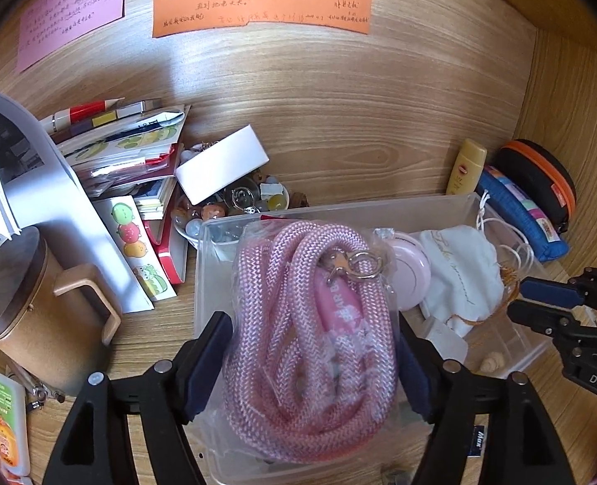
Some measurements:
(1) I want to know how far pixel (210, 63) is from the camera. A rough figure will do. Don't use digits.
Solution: one hundred eighty-five millimetres
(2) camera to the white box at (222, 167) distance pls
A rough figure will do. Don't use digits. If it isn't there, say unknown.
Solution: one hundred eighty-seven millimetres
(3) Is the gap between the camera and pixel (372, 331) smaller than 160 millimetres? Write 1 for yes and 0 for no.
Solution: 1
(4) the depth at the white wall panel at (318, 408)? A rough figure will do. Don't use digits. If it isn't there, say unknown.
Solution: unknown
